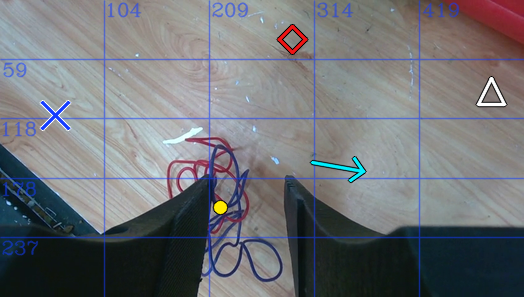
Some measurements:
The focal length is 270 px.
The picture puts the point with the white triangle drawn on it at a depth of 0.155 m.
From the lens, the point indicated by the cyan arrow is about 0.172 m away.
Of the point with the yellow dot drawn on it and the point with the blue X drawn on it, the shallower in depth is the point with the yellow dot drawn on it.
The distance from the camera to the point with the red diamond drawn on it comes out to 0.178 m.
